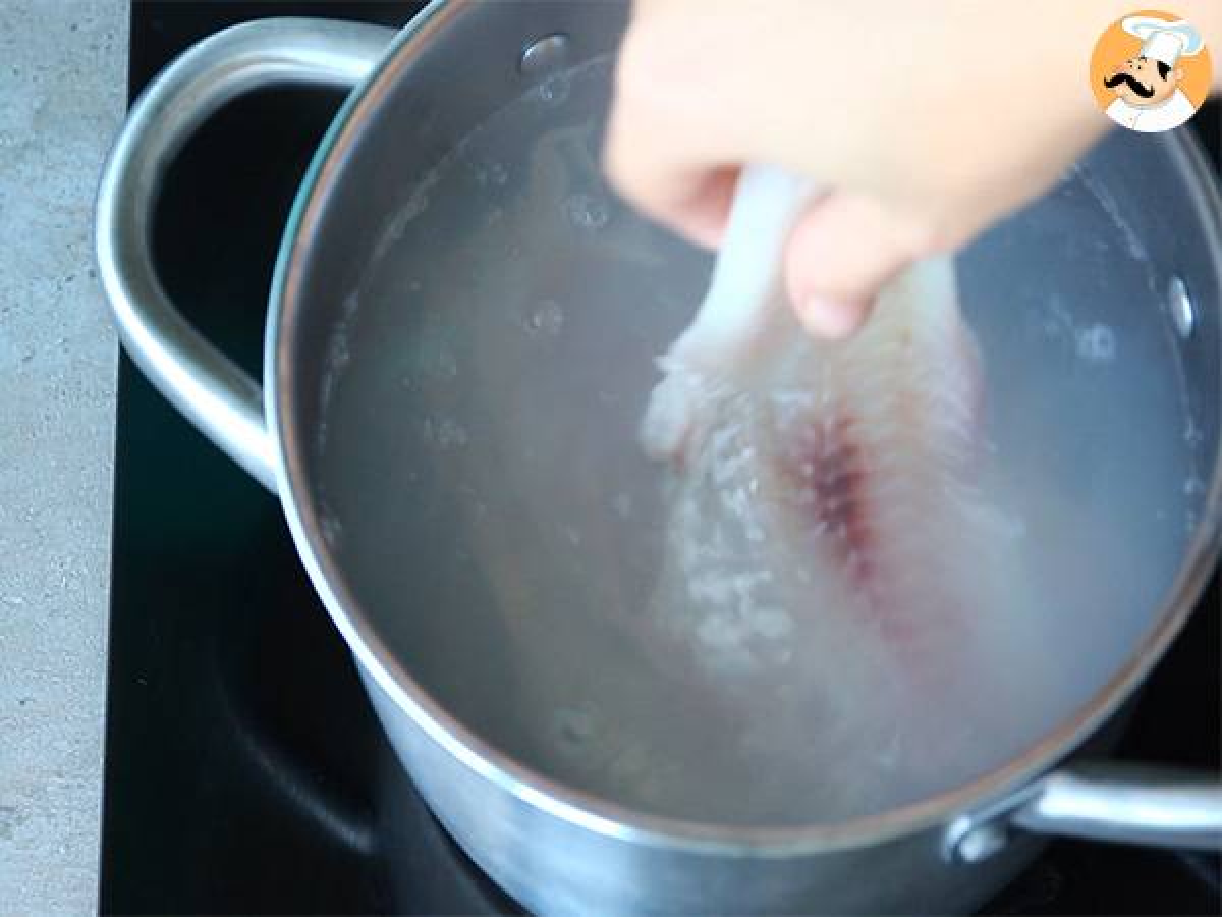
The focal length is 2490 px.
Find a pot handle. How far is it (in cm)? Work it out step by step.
Position in the image: (141, 190)
Opposite edges: (165, 394), (247, 23)
Size in pixels = √((247 - 165)² + (394 - 23)²) = 380 px
Real size ≈ 8.8 cm
Depth = focal length × real size / size in pixels = 2490 × 8.8 / 380 = 57.7 cm
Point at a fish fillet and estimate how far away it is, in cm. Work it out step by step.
Position in the image: (834, 510)
Opposite edges: (748, 172), (903, 754)
Size in pixels = √((903 - 748)² + (754 - 172)²) = 602 px
Real size ≈ 15.1 cm
Depth = focal length × real size / size in pixels = 2490 × 15.1 / 602 = 62.5 cm
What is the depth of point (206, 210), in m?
0.70
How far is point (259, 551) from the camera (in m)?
0.68
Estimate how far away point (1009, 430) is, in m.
0.64
